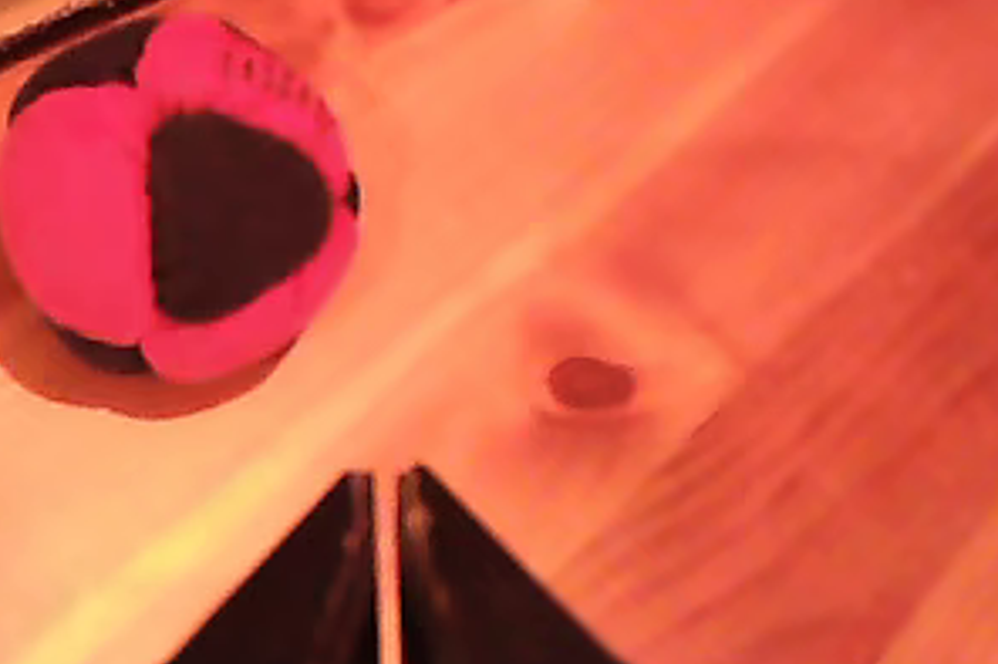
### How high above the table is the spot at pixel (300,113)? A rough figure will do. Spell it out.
Four centimetres.

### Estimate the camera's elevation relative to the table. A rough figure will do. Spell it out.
Twenty-three centimetres.

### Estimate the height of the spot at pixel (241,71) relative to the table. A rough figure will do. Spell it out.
Four centimetres.

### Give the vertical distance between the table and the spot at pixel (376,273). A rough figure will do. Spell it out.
Zero centimetres.

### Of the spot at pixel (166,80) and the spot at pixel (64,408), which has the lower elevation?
The spot at pixel (64,408).

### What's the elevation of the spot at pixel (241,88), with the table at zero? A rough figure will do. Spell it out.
Four centimetres.

